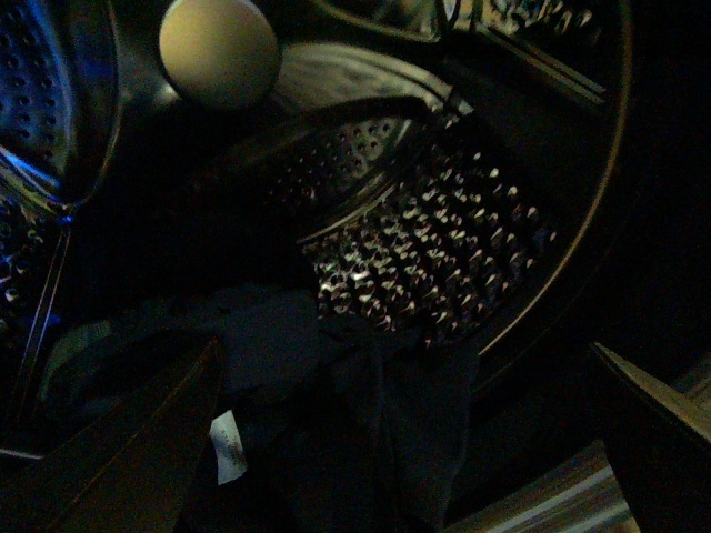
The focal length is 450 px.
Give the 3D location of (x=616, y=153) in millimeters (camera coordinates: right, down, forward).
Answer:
(116, -53, 196)

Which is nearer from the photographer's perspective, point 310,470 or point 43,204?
point 310,470

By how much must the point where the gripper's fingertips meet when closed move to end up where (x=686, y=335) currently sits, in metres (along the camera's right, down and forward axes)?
(0.122, 0.007, 0.074)

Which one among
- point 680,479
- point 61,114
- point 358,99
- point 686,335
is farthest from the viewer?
point 358,99

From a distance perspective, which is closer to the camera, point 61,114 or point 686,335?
point 686,335

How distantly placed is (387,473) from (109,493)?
0.588 feet

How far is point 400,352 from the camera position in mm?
312

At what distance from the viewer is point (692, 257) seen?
0.173m

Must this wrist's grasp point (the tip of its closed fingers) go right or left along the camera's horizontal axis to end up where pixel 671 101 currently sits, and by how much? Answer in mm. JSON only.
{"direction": "right", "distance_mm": 105}

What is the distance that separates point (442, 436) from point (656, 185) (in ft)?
0.506

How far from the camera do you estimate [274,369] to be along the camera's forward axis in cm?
27.6

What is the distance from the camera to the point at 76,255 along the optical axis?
0.454 m

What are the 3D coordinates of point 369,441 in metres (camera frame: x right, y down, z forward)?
(0.007, 0.087, 0.229)

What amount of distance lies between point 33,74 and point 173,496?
45.6cm

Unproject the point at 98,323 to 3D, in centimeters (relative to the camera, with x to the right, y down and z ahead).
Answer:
(-22.3, 4.4, 38.3)

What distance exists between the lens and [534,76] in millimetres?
394

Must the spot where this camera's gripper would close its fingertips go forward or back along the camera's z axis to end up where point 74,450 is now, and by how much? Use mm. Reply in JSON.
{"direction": "back", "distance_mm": 35}

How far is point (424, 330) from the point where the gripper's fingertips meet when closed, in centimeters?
35.6

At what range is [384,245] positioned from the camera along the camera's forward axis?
21.03 inches

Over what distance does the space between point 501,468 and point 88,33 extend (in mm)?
459

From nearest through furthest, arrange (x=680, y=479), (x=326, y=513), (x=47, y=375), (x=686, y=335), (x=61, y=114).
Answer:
(x=680, y=479)
(x=686, y=335)
(x=326, y=513)
(x=47, y=375)
(x=61, y=114)

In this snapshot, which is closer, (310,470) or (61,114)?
(310,470)

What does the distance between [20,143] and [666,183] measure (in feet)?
1.725

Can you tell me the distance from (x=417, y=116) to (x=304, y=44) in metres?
0.165

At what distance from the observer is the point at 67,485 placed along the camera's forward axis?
61mm

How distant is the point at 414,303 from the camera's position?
47.4 centimetres

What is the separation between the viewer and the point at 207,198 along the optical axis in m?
0.525
